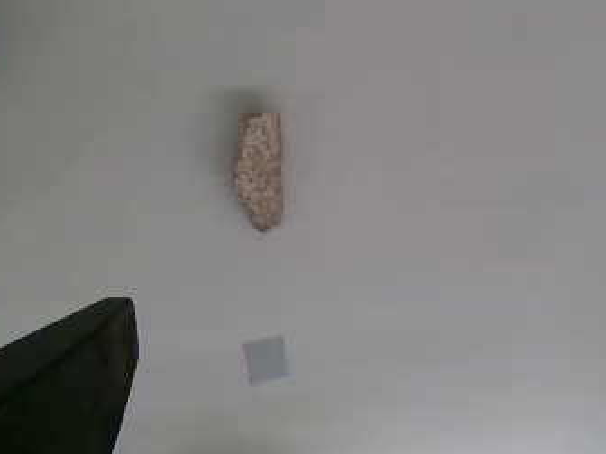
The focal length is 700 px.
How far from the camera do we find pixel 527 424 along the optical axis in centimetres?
42.2

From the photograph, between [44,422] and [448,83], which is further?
[448,83]

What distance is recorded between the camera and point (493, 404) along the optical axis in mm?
419

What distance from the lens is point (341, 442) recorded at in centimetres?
40.6

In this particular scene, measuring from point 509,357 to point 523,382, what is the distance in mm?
18

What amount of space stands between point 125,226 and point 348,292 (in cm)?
13.0

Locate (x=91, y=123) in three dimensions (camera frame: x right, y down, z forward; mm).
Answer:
(-113, -55, 379)

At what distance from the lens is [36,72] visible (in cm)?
37.4

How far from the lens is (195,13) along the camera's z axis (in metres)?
0.385

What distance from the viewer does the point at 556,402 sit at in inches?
16.71

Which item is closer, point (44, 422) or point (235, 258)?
point (44, 422)

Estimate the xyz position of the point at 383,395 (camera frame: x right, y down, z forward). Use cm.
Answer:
(4.8, 9.9, 40.9)

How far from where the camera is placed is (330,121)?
0.399 m

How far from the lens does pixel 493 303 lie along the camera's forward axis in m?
0.417

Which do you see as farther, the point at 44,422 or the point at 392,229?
the point at 392,229

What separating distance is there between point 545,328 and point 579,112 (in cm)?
13.5

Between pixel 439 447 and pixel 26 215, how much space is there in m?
0.268

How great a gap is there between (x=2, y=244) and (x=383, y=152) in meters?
0.213

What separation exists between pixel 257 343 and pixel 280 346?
0.013 m

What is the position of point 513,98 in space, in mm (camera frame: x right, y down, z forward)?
(128, -77, 414)

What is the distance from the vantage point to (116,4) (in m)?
0.378
